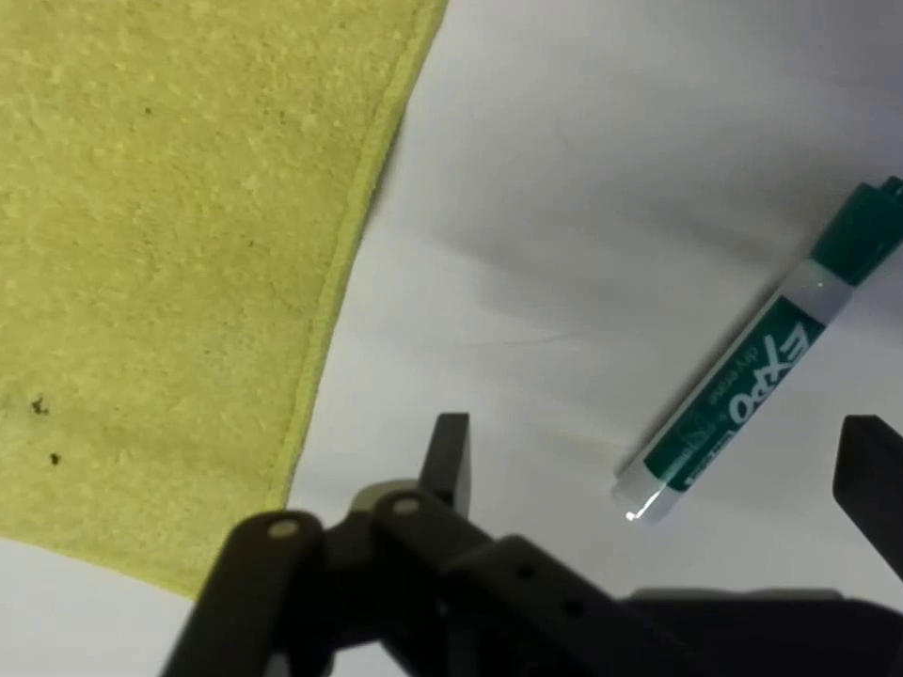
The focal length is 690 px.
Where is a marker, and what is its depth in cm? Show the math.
Pixel: (759, 362)
Endpoints: (742, 328), (791, 370)
Size in the image = √((791 - 742)² + (370 - 328)²) = 65 px
Physical size ≈ 1.8 cm
Distance = focal length × physical size / size in the image = 690 × 1.8 / 65 = 19.1 cm
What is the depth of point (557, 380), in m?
0.215
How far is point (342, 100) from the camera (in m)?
0.181
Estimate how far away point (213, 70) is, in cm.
17.8
